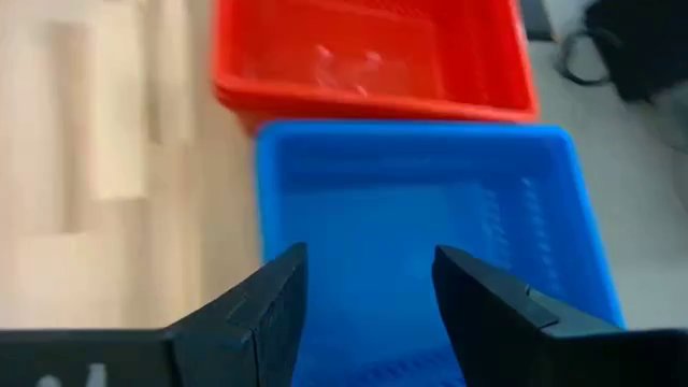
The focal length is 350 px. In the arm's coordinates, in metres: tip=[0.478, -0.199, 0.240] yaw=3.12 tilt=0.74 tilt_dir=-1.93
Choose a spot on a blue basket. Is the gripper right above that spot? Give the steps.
Blue basket: pixel (381, 189)
Going straight down, the gripper lands at: (280, 293)
Offset right in the image ≈ 0.032 m
Offset up in the image ≈ 0.049 m
Image right, in the arm's axes = (cos(yaw), sin(yaw)) = (cos(3.12), sin(3.12)) = (-1.000, 0.022)
Image up, in the arm's axes = (-sin(yaw), cos(yaw)) = (-0.022, -1.000)
Move = offset right × image right + offset up × image up = 0.032 × (-1.000, 0.022) + 0.049 × (-0.022, -1.000) = (-0.033, -0.048) m
Target = tip + move = (0.478, -0.199) + (-0.033, -0.048) = (0.445, -0.247) m
Distance to move = √((-0.033)² + (-0.048)²) = 0.058 m
Lined up (within 0.02 m)? 0.058 ≥ 0.02, so no
